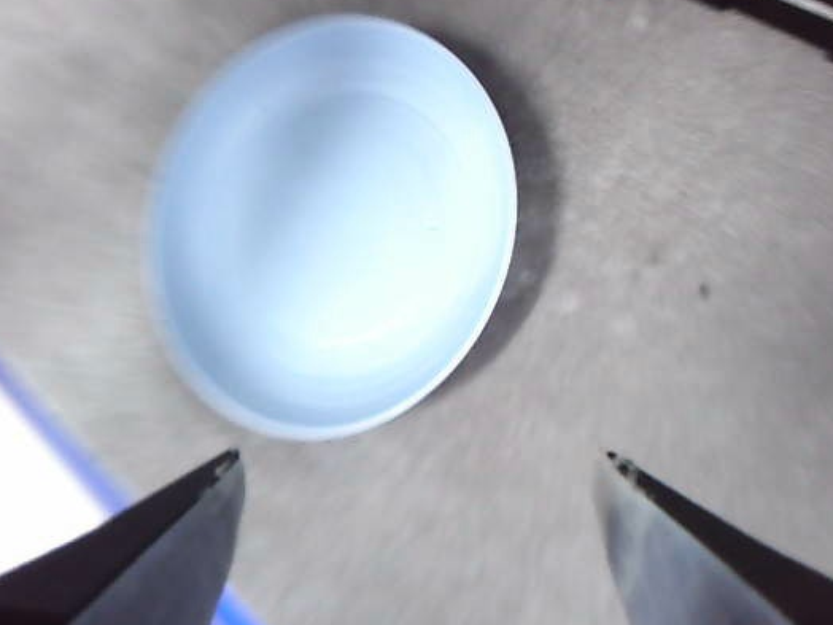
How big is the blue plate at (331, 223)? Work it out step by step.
True size ~ 20.1 cm
Opposite edges: (333, 16), (333, 438)
Size in the image = 438 - 16 = 422 px
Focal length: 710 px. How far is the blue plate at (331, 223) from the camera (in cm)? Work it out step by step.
Depth = focal length * true size / size in the image = 710 * 20.1 / 422 = 33.8 cm
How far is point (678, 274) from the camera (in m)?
0.300
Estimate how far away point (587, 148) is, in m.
0.319
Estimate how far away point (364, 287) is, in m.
0.353
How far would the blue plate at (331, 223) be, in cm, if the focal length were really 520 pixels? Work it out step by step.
Depth = focal length * true size / size in the image = 520 * 20.1 / 422 = 24.8 cm
